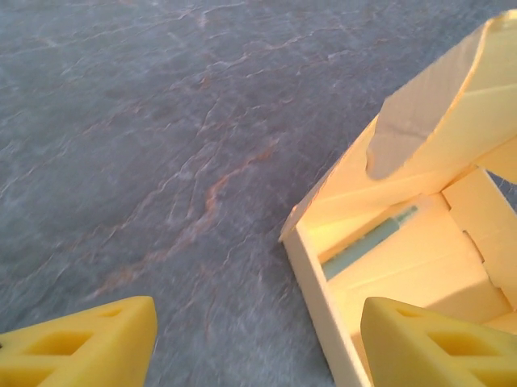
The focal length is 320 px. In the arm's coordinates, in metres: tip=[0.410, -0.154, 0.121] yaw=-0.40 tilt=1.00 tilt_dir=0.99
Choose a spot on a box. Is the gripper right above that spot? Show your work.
Box: pixel (456, 227)
Going straight down, the gripper lands at: (211, 342)
Error right in the image: about 0.193 m
Error up in the image: about 0.088 m
Image right, in the arm's axes = (cos(yaw), sin(yaw)) = (cos(-0.40), sin(-0.40)) = (0.921, -0.389)
Image up, in the arm's axes = (-sin(yaw), cos(yaw)) = (0.389, 0.921)
Move = error right * image right + error up * image up = 0.193 * (0.921, -0.389) + 0.088 * (0.389, 0.921) = (0.212, 0.006) m
New position = tip + move = (0.410, -0.154) + (0.212, 0.006) = (0.622, -0.148) m
Distance to move = sqrt(0.212^2 + 0.006^2) = 0.212 m
Lined up (within 0.02 m)? 0.212 >= 0.02, so no
